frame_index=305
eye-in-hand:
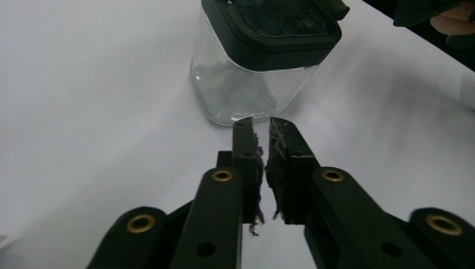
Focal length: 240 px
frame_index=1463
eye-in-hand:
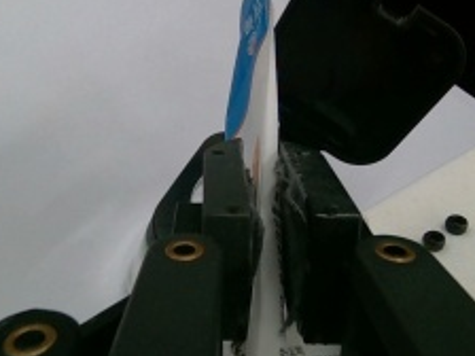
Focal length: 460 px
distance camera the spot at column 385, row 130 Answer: About 0.205 metres.
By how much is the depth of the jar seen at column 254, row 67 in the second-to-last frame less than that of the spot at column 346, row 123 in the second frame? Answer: 0.076 metres.
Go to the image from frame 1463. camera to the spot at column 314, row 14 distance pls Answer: About 0.193 metres.
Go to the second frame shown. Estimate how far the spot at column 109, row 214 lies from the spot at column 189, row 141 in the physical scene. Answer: About 0.079 metres.
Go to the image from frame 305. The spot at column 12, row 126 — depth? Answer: About 0.149 metres.
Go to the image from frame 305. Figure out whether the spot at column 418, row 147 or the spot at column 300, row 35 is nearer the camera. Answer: The spot at column 300, row 35.
